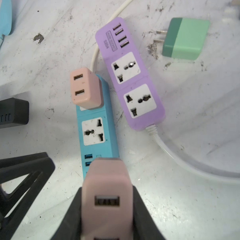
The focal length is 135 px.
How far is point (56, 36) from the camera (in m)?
0.29
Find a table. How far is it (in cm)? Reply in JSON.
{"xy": [207, 124], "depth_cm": 17.2}
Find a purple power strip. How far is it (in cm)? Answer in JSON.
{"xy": [130, 72], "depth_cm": 18.6}
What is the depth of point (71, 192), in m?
0.23
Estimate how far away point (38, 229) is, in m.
0.25
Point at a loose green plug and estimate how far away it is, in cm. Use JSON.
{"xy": [184, 38], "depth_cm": 17.0}
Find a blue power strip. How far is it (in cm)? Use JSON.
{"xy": [96, 128], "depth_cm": 19.4}
